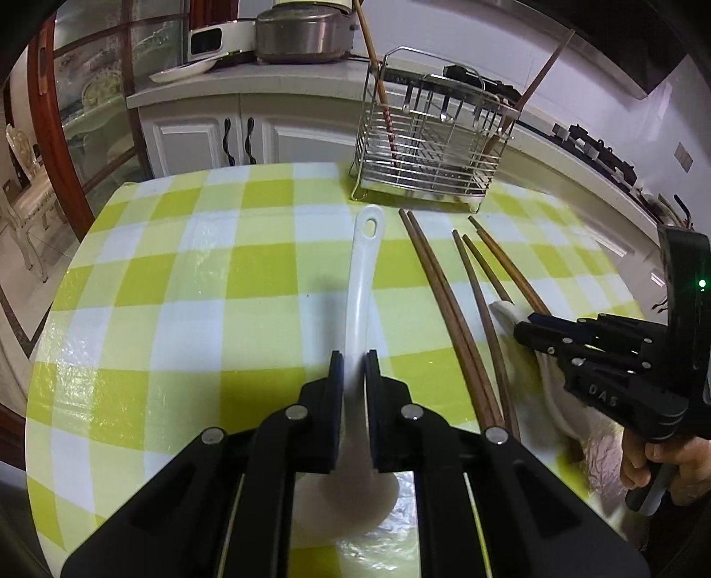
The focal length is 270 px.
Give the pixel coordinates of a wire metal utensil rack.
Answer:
[429, 147]

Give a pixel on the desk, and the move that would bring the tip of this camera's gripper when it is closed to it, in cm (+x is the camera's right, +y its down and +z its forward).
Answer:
(186,276), offset (-14.0, -4.8, 6.8)

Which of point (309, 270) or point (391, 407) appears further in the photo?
point (309, 270)

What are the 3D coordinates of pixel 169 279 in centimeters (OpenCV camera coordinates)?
(-15.7, -1.1, 19.3)

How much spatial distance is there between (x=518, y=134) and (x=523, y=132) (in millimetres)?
13

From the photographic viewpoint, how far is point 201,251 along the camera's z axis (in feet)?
0.709

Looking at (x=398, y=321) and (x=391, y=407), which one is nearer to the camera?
(x=391, y=407)

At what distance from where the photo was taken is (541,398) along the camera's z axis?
0.554 feet

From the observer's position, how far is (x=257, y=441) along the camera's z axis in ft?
0.213

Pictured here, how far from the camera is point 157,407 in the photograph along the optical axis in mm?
133

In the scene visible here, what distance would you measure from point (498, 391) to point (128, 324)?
288 millimetres

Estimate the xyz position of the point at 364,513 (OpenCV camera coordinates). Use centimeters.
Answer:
(0.4, 9.9, 9.4)

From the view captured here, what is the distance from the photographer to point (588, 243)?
0.345m

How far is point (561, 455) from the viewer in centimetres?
13.8

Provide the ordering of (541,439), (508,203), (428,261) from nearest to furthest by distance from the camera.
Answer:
1. (541,439)
2. (428,261)
3. (508,203)

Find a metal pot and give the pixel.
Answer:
(302, 33)

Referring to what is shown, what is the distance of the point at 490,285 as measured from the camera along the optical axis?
0.780 ft

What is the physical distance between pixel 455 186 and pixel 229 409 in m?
0.290

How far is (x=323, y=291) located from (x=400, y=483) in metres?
0.145

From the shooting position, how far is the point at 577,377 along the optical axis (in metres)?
0.109
